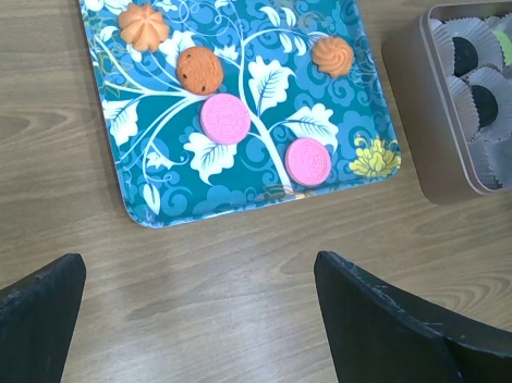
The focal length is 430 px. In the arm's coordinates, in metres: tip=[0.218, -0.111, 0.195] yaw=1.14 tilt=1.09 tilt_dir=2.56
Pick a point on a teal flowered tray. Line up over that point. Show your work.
Teal flowered tray: pixel (256, 4)
Spot straight below the gripper: (134, 280)
Gap right in the picture ~ 0.105 m
Gap up in the picture ~ 0.254 m
Picture right, in the arm's axes = (cos(yaw), sin(yaw)) = (cos(1.14), sin(1.14)) = (0.418, 0.909)
Picture up, in the arm's axes = (-sin(yaw), cos(yaw)) = (-0.909, 0.418)
Move = gap right * picture right + gap up * picture up = 0.105 * (0.418, 0.909) + 0.254 * (-0.909, 0.418) = (-0.187, 0.202) m
New position = tip + move = (0.218, -0.111) + (-0.187, 0.202) = (0.031, 0.091) m
Distance to move = sqrt((-0.187)**2 + 0.202**2) = 0.275 m
Lined up to begin with (within 0.02 m)? 0.275 >= 0.02, so no
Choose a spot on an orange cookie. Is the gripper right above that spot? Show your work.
Orange cookie: pixel (200, 72)
Spot straight below the gripper: (134, 280)
Gap right in the picture ~ 0.050 m
Gap up in the picture ~ 0.175 m
Picture right, in the arm's axes = (cos(yaw), sin(yaw)) = (cos(1.14), sin(1.14)) = (0.418, 0.909)
Picture up, in the arm's axes = (-sin(yaw), cos(yaw)) = (-0.909, 0.418)
Move = gap right * picture right + gap up * picture up = 0.050 * (0.418, 0.909) + 0.175 * (-0.909, 0.418) = (-0.138, 0.119) m
New position = tip + move = (0.218, -0.111) + (-0.138, 0.119) = (0.080, 0.008) m
Distance to move = sqrt((-0.138)**2 + 0.119**2) = 0.182 m
Lined up (within 0.02 m)? 0.182 >= 0.02, so no
